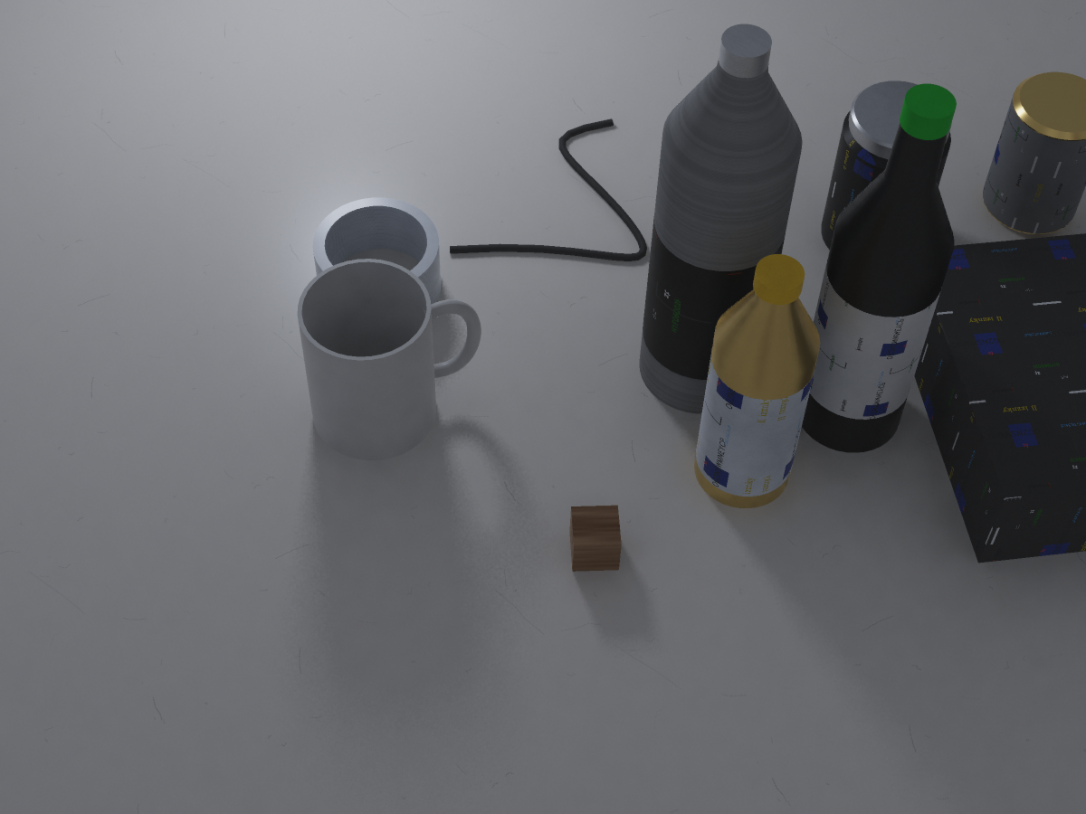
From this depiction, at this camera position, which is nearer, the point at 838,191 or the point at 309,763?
the point at 309,763

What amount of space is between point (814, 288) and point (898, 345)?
0.20 m

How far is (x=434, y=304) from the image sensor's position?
115.7 cm

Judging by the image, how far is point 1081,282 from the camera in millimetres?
1206

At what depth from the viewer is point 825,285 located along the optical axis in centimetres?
111.5

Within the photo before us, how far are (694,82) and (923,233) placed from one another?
441 millimetres

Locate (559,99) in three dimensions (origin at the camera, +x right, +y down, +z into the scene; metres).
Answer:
(0.014, -0.258, 1.423)

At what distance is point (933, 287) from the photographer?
1078 mm

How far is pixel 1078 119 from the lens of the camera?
1261 millimetres

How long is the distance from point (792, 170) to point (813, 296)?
0.25 m

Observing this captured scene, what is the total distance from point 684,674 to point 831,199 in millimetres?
404

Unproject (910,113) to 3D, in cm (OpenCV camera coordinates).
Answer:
(21.4, -17.1, 98.7)

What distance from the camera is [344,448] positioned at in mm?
1191

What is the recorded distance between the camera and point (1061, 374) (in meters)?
1.16

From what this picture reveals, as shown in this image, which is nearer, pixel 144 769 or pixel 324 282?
pixel 144 769

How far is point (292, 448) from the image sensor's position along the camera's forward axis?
47.30 inches

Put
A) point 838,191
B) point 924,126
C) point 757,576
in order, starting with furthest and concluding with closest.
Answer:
point 838,191, point 757,576, point 924,126
